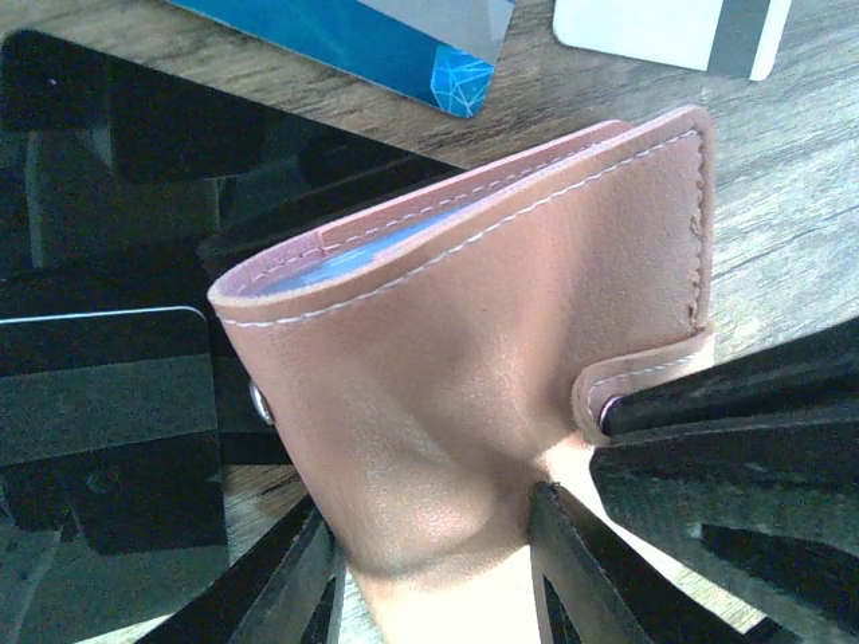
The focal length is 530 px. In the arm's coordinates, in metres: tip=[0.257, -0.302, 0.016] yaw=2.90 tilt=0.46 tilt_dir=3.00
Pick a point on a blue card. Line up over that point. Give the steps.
Blue card: at (431, 50)
Where the gripper would land: (438, 518)
Error right in the image ≈ 0.003 m
Error up in the image ≈ 0.076 m
Image right, in the arm's axes = (cos(yaw), sin(yaw)) = (cos(2.90), sin(2.90)) = (-0.971, 0.239)
Image up, in the arm's axes = (-sin(yaw), cos(yaw)) = (-0.239, -0.971)
Move = error right × image right + error up × image up = 0.003 × (-0.971, 0.239) + 0.076 × (-0.239, -0.971) = (-0.021, -0.073) m
Goal = tip + move = (0.257, -0.302) + (-0.021, -0.073) = (0.236, -0.375) m
Length of the move = √((-0.021)² + (-0.073)²) = 0.076 m
Lined up already (within 0.02 m)? 0.076 ≥ 0.02, so no
